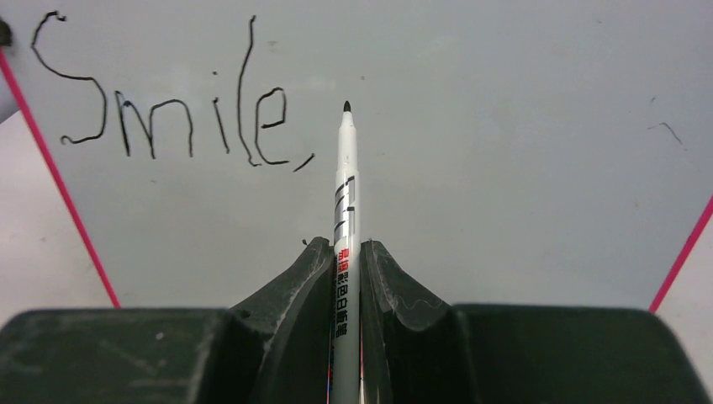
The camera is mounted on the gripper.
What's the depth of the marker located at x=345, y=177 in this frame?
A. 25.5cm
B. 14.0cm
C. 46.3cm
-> B
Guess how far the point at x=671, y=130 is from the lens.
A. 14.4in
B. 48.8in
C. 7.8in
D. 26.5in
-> C
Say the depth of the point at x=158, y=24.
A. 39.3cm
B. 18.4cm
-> B
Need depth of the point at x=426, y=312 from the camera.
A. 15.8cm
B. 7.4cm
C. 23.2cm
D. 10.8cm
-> B
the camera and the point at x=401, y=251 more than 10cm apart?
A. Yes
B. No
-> A
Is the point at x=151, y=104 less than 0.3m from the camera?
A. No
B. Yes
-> B
